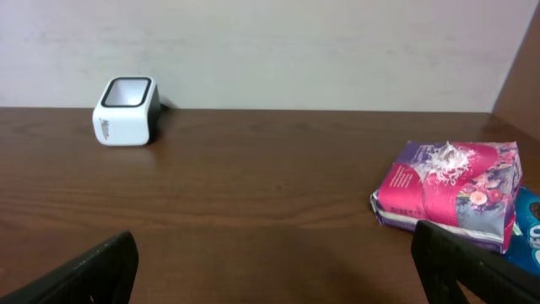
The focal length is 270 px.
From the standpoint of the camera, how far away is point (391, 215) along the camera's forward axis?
0.995ft

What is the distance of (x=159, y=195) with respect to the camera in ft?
1.19

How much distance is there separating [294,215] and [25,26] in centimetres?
61.2

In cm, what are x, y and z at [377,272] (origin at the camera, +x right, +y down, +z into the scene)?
(11.1, 12.3, 27.4)

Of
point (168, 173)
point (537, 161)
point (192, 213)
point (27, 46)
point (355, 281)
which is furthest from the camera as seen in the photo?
point (27, 46)

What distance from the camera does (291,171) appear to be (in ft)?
1.37

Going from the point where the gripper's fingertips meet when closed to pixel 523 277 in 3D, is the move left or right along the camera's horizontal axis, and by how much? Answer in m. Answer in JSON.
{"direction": "right", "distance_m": 0.055}

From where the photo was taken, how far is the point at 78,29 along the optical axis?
520mm

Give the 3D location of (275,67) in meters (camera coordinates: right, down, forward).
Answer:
(0.017, -0.171, 0.566)

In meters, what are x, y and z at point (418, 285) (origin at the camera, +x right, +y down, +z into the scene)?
(0.047, 0.042, 0.085)

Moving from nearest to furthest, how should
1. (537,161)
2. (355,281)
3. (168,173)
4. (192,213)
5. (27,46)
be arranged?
(355,281), (192,213), (168,173), (537,161), (27,46)

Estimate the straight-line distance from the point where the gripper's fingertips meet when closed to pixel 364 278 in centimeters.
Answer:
21.8

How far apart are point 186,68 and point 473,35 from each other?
1.935 ft

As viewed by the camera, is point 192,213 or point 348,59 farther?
point 348,59

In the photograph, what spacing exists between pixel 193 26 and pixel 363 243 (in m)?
0.47

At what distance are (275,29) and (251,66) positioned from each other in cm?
8.5

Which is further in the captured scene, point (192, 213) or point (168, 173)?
point (168, 173)

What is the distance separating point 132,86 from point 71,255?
306 mm

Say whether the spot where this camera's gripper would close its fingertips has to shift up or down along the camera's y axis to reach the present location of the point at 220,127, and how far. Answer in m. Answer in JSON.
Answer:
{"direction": "up", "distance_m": 0.079}

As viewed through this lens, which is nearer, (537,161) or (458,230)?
(458,230)

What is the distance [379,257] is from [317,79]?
1.293 feet

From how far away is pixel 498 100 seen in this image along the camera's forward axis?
2.035ft

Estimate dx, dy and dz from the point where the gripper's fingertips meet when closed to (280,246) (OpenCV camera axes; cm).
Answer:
(1.4, 6.9, 20.4)

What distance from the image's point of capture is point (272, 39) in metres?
0.54

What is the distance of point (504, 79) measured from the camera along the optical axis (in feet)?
1.96

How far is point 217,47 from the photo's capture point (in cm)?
54.2

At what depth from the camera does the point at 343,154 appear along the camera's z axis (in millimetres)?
462
